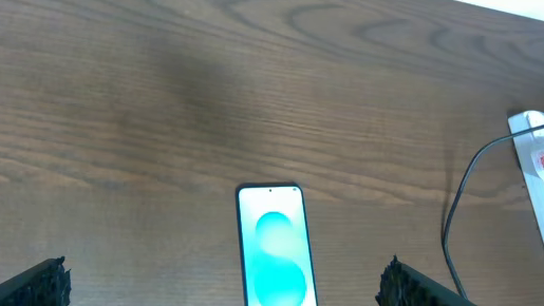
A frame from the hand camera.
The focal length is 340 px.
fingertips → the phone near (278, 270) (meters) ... 0.271
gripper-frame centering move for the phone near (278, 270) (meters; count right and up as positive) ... 0.052, -0.183
